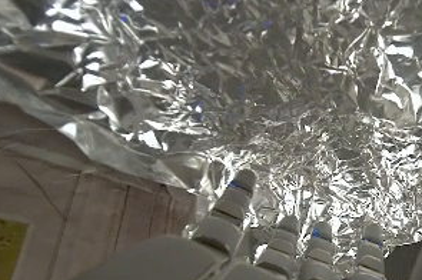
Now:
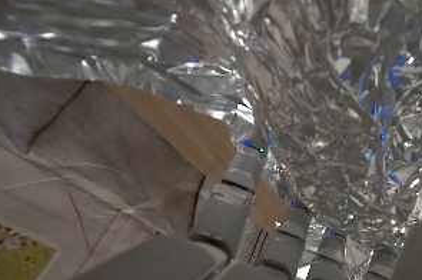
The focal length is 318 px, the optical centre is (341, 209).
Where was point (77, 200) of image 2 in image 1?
[30, 170]
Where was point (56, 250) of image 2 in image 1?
[28, 224]
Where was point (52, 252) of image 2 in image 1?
[24, 227]
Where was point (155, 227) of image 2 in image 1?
[123, 182]
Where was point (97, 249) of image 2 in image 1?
[71, 214]
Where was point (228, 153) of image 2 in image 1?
hidden
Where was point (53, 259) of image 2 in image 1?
[28, 233]
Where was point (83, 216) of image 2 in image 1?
[43, 185]
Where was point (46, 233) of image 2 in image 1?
[10, 210]
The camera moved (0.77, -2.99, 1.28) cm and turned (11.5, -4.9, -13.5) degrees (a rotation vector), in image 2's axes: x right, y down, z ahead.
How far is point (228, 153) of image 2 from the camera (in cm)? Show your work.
In image 1: hidden, so can't triangulate
Depth ≈ 37.0 cm
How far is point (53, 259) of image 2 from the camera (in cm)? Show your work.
In image 1: (28, 233)
Lens distortion: small, but non-square pixels can throw off triangulation
Depth ≈ 32.6 cm
